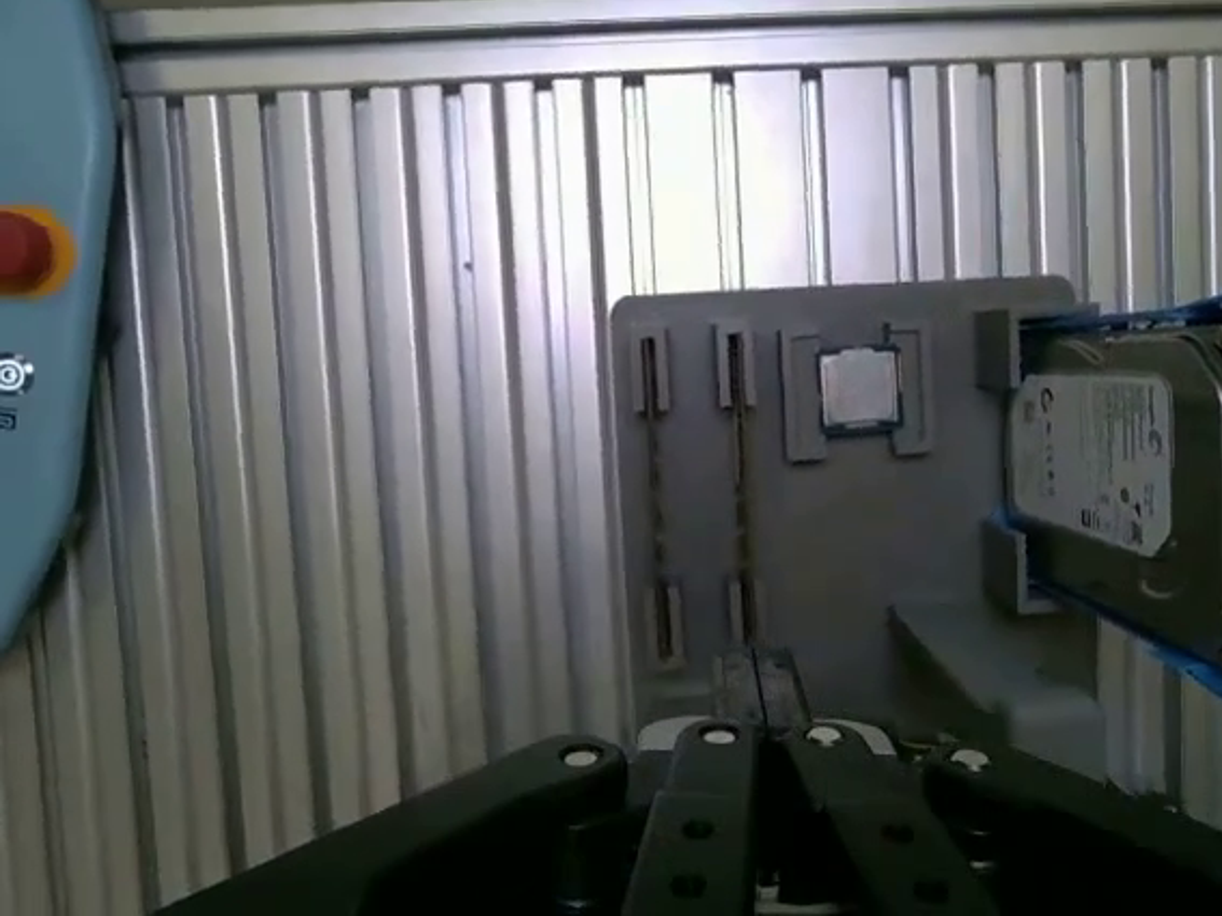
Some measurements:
Q: How wide must the gripper open to fit around the square silver processor chip? No need to be exact.
A: 33 mm
Q: what is distance of the square silver processor chip to the camera
No need to be exact.
A: 364 mm
